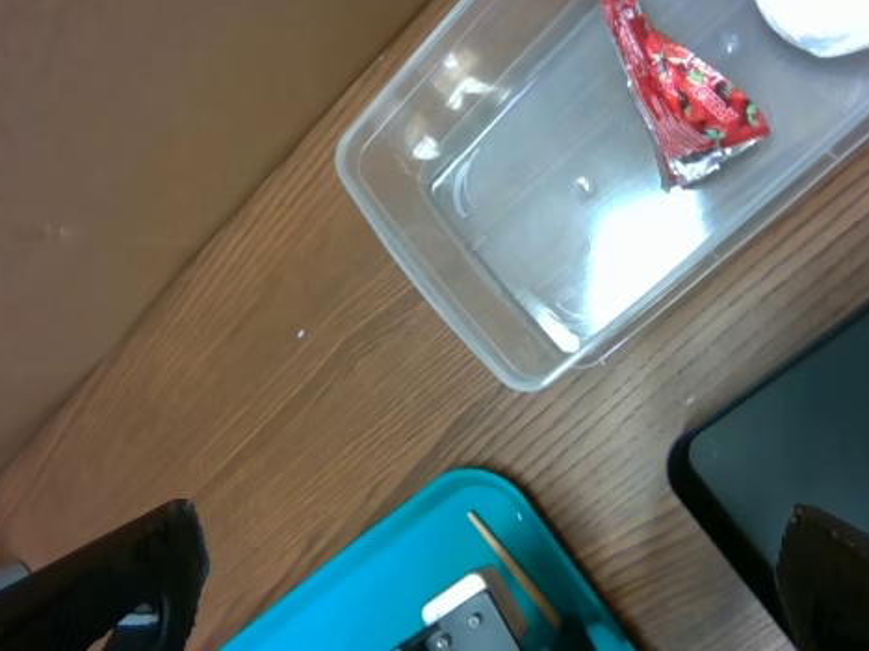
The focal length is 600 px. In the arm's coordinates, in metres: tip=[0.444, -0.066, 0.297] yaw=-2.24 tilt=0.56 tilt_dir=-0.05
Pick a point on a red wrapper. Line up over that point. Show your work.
Red wrapper: pixel (706, 121)
Going straight down, the gripper lands at: (656, 377)
Offset right in the image ≈ 0.032 m
Offset up in the image ≈ 0.156 m
Image right, in the arm's axes = (cos(yaw), sin(yaw)) = (cos(-2.24), sin(-2.24)) = (-0.620, -0.784)
Image up, in the arm's axes = (-sin(yaw), cos(yaw)) = (0.784, -0.620)
Move = offset right · image right + offset up · image up = 0.032 · (-0.620, -0.784) + 0.156 · (0.784, -0.620) = (0.102, -0.122) m
Target = tip + move = (0.444, -0.066) + (0.102, -0.122) = (0.546, -0.188) m
Distance to move = √(0.102² + (-0.122)²) = 0.159 m
Lined up to begin with (within 0.02 m)? 0.159 ≥ 0.02, so no
